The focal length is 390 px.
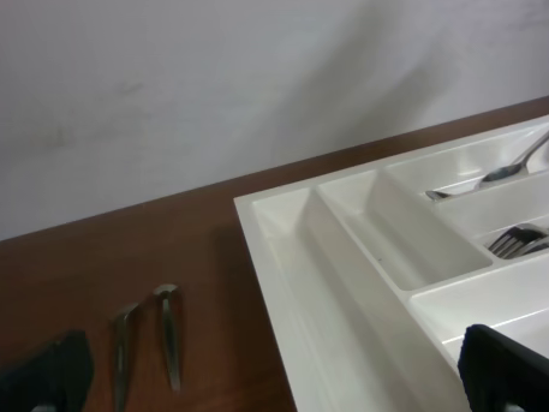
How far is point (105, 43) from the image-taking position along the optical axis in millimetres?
517

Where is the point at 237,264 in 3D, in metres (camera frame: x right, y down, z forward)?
(-0.041, 0.064, 0.427)

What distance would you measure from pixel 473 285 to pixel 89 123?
0.52m

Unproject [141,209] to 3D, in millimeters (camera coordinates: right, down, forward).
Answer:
(-203, 6, 597)

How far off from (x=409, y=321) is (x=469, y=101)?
55.3cm

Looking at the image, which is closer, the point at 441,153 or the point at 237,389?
the point at 237,389

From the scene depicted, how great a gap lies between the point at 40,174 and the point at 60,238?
9.7 centimetres

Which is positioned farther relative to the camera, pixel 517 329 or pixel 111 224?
pixel 111 224

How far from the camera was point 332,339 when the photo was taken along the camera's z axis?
317 mm

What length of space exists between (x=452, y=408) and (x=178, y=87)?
0.51 metres

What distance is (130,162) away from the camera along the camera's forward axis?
58.7 cm

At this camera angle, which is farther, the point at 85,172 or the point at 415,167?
the point at 85,172

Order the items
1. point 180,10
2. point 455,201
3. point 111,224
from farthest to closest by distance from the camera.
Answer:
point 111,224 → point 180,10 → point 455,201

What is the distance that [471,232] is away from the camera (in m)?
0.39

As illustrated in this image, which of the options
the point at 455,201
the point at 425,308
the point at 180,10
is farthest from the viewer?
the point at 180,10

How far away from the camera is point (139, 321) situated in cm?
37.5

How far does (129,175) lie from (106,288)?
21.6 centimetres

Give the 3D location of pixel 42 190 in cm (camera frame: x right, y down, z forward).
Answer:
(-34.0, -2.3, 57.3)

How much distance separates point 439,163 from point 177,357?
360mm

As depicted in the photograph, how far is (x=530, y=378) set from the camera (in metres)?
0.07

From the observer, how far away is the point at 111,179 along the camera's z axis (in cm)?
59.0

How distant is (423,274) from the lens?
1.188ft

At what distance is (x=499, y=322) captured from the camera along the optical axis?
292mm
